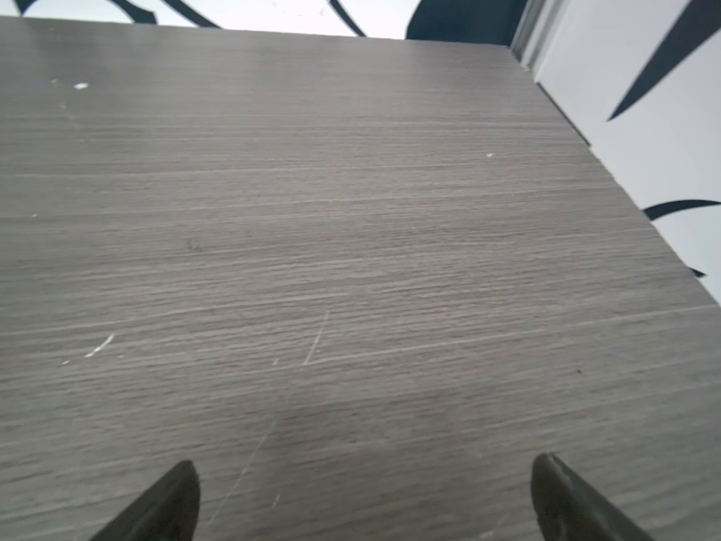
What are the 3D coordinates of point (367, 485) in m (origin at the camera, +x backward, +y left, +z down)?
(-0.132, -0.003, 0.078)

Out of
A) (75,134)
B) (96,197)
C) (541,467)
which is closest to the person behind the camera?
(541,467)

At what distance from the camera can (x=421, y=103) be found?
0.303 m

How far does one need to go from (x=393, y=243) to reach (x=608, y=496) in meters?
0.151

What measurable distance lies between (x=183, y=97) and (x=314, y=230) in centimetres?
16.7

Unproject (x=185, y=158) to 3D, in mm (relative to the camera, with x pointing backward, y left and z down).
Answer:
(-232, 115, -69)

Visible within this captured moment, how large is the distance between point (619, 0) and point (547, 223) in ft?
0.895

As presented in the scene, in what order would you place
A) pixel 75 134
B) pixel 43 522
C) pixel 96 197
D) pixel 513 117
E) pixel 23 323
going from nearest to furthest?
pixel 43 522, pixel 23 323, pixel 96 197, pixel 75 134, pixel 513 117

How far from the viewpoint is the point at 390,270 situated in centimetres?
19.3

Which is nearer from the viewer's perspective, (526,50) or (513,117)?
(513,117)

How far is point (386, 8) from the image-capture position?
369 mm

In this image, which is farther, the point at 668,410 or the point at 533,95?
the point at 533,95

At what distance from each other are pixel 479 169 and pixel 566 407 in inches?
6.46

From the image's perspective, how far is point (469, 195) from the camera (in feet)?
0.778

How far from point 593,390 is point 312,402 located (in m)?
0.134

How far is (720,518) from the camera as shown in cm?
13.4

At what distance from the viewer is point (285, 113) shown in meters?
0.274

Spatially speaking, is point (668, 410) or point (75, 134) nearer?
point (668, 410)

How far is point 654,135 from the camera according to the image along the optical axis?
1.004 ft

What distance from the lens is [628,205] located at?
0.818 feet

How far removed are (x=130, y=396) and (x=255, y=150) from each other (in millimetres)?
162

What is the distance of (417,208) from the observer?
22.5 cm

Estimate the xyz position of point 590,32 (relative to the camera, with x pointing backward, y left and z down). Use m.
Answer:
(-0.357, -0.245, -0.237)
